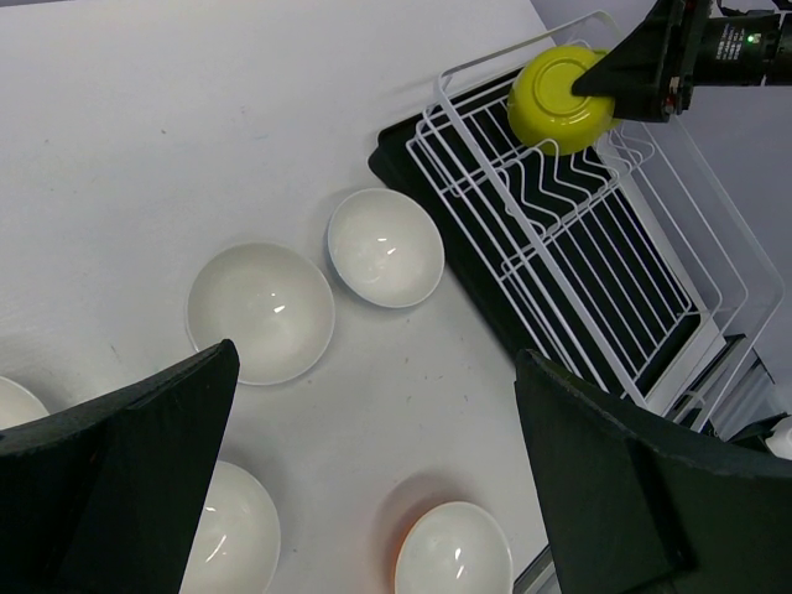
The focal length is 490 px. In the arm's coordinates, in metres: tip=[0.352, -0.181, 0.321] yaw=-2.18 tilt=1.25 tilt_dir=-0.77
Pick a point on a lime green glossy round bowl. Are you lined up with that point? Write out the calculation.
Lime green glossy round bowl: pixel (546, 110)
Spot straight below the gripper: (235, 426)
Error right in the picture ≈ 0.247 m
Error up in the picture ≈ 0.312 m
Picture right, in the arm's axes = (cos(yaw), sin(yaw)) = (cos(-2.18), sin(-2.18)) = (-0.572, -0.820)
Picture up, in the arm's axes = (-sin(yaw), cos(yaw)) = (0.820, -0.572)
Move = error right × picture right + error up × picture up = 0.247 × (-0.572, -0.820) + 0.312 × (0.820, -0.572) = (0.115, -0.381) m
Target = tip + move = (0.352, -0.181) + (0.115, -0.381) = (0.467, -0.562) m
Distance to move = √(0.115² + (-0.381)²) = 0.398 m
Lined up (within 0.02 m)? 0.398 ≥ 0.02, so no
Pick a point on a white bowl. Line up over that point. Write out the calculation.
White bowl: pixel (260, 296)
Spot straight below the gripper: (235, 426)
Error right in the picture ≈ 0.004 m
Error up in the picture ≈ 0.108 m
Picture right, in the arm's axes = (cos(yaw), sin(yaw)) = (cos(-2.18), sin(-2.18)) = (-0.572, -0.820)
Picture up, in the arm's axes = (-sin(yaw), cos(yaw)) = (0.820, -0.572)
Move = error right × picture right + error up × picture up = 0.004 × (-0.572, -0.820) + 0.108 × (0.820, -0.572) = (0.086, -0.065) m
Target = tip + move = (0.352, -0.181) + (0.086, -0.065) = (0.438, -0.246) m
Distance to move = √(0.086² + (-0.065)²) = 0.108 m
Lined up before moving (within 0.02 m)? 0.108 ≥ 0.02, so no
